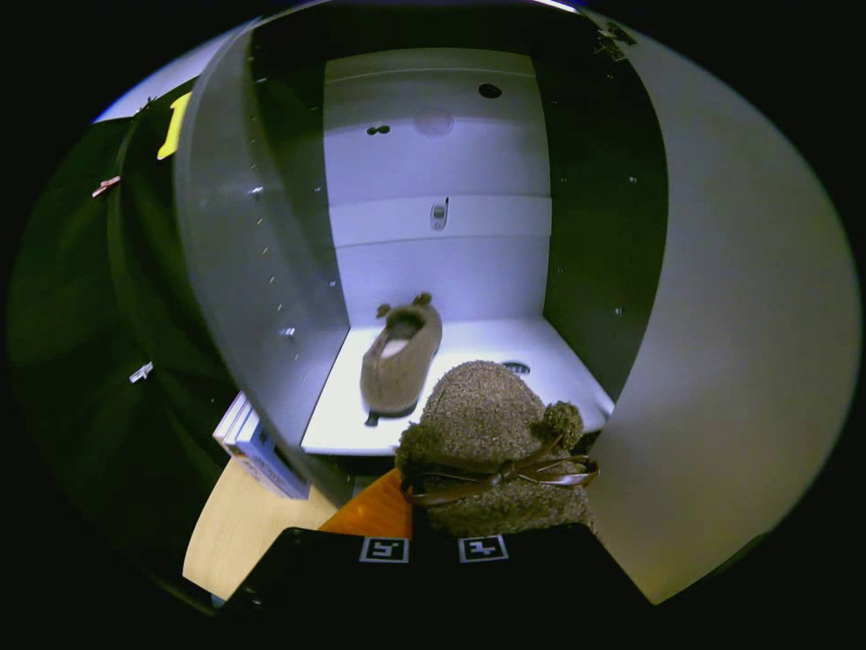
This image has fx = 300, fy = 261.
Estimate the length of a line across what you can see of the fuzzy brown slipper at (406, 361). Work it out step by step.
Physical span: about 6.7 cm
Edge pixels: (369, 349), (428, 369)
Span in pixels = sqrt((428 - 369)^2 + (369 - 349)^2) = 62 px
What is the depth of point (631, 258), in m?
0.23
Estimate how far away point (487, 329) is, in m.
0.47
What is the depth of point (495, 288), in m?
0.48
